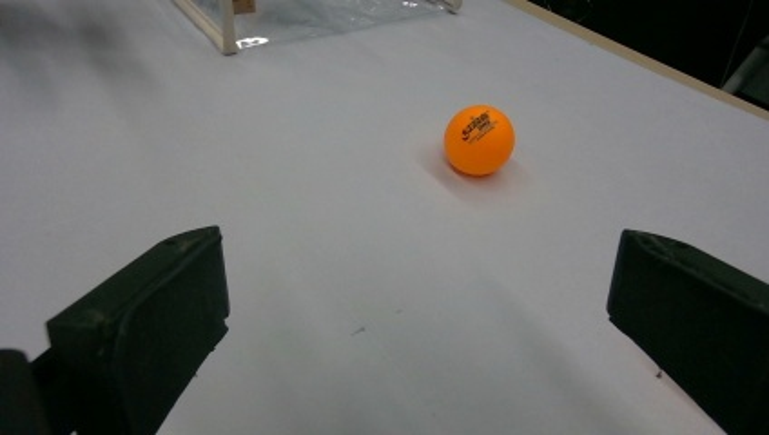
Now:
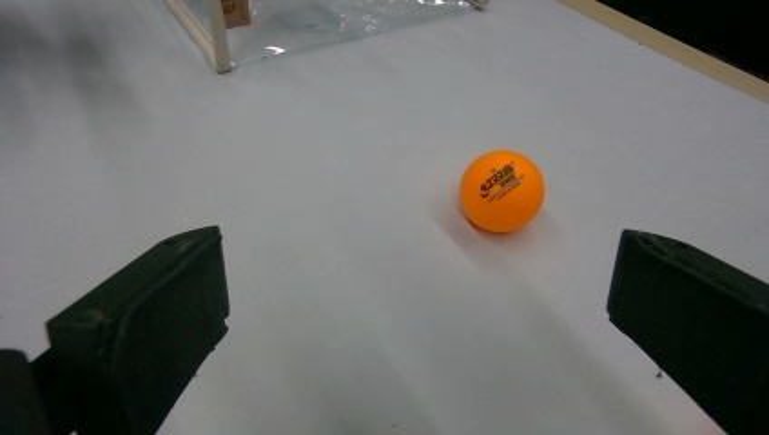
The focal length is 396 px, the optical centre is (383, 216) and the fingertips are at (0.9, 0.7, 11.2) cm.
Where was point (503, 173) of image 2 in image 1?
[480, 119]
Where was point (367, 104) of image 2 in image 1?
[359, 81]
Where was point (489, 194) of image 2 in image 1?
[469, 137]
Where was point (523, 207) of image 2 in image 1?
[497, 149]
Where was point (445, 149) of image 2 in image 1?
[428, 116]
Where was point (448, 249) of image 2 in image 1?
[435, 187]
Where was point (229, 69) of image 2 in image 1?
[235, 52]
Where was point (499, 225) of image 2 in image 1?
[477, 167]
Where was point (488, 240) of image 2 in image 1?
[468, 181]
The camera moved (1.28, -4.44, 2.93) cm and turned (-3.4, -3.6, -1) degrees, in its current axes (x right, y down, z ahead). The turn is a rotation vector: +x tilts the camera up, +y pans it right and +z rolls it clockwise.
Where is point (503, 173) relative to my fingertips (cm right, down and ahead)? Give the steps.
Same point in image 1: (480, 119)
Lens distortion: small
With the camera's turn undone = (480, 119) rotated by (3.4, 3.6, 1) degrees = (511, 94)
Disparity in y = 94 − 173 = -79 px
Pixels from centre = 94 − 216 = -122 px
Depth = (focal length × move down − pixels from centre × move ahead) / disparity = (396 × (-4.44) − (-122) × 2.93) / (-79) = (-1758.24 − (-357.46)) / (-79) = -1400.78 / (-79) = 17.7 cm
Right of the camera = (x − centre x) × depth / focal length = (503 − 383) × 17.7 / 396 = 5.4 cm
Down from the camera = (y − centre y) × depth / focal length = (173 − 216) × 17.7 / 396 = -1.9 cm
From the fingertips = (right, down, depth) − fingertips = (5.4, -1.9, 17.7) − (0.9, 0.7, 11.2) = (4.5, -2.6, 6.5) cm
Is that point where the fingertips would close? no
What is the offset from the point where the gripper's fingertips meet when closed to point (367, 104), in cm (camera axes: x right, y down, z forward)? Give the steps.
Same point in image 1: (359, 81)
Lens distortion: small
With the camera's turn undone = (359, 81) rotated by (3.4, 3.6, 1) degrees = (386, 54)
Disparity in y = 54 − 104 = -50 px
Pixels from centre = 54 − 216 = -162 px
Depth = (focal length × move down − pixels from centre × move ahead) / disparity = (396 × (-4.44) − (-162) × 2.93) / (-50) = (-1758.24 − (-474.66)) / (-50) = -1283.58 / (-50) = 25.7 cm
Right of the camera = (x − centre x) × depth / focal length = (367 − 383) × 25.7 / 396 = -1.0 cm
Down from the camera = (y − centre y) × depth / focal length = (104 − 216) × 25.7 / 396 = -7.3 cm
From the fingertips = (right, down, depth) − fingertips = (-1.0, -7.3, 25.7) − (0.9, 0.7, 11.2) = (-1.9, -8.0, 14.5) cm
Is that point where the fingertips would close? no
